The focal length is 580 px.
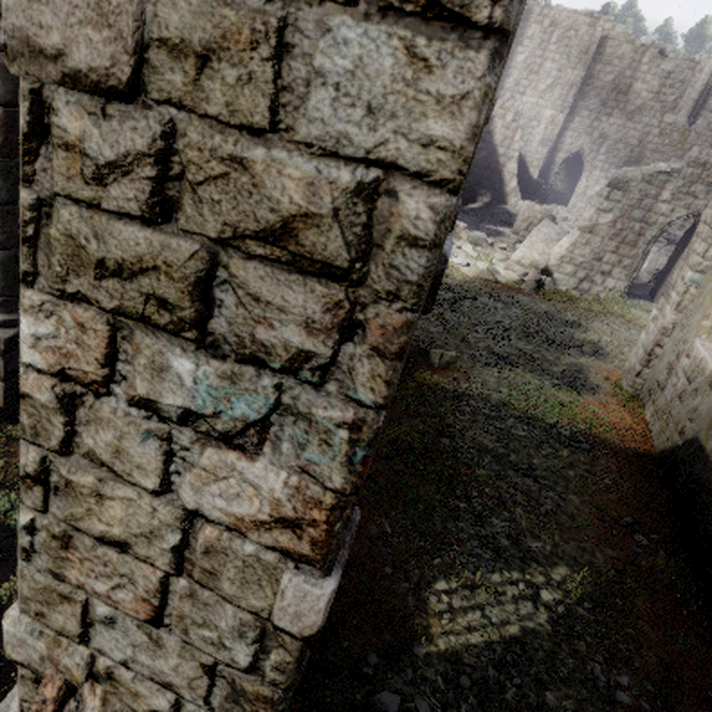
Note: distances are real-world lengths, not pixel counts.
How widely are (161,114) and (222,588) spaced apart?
1.66 metres

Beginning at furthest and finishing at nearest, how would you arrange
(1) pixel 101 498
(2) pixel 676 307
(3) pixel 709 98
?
(3) pixel 709 98, (2) pixel 676 307, (1) pixel 101 498

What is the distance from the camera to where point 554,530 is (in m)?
10.6

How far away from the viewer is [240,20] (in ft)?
4.46

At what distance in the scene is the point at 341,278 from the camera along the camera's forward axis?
158cm

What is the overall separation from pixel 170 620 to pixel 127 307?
1338 millimetres

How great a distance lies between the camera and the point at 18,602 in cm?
254

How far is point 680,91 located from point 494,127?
906 inches

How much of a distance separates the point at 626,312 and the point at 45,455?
85.0 feet

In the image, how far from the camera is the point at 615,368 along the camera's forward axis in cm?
1897

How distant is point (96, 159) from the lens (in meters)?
1.57

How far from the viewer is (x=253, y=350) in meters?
1.72

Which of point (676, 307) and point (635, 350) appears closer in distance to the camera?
point (676, 307)

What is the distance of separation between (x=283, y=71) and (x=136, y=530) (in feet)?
5.58

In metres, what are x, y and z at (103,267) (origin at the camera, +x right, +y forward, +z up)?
(-0.80, 1.71, 0.28)

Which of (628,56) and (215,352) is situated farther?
(628,56)

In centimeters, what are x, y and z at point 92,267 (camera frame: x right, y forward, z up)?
(-84, 172, 28)

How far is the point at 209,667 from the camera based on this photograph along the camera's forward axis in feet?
7.67

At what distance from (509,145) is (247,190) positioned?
3506 centimetres

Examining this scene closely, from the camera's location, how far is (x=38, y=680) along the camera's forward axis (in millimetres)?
2691

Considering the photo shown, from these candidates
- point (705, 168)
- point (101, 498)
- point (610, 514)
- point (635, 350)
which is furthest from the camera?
point (705, 168)

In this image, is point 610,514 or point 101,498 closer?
point 101,498

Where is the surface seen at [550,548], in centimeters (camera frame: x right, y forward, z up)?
(307, 1011, -312)
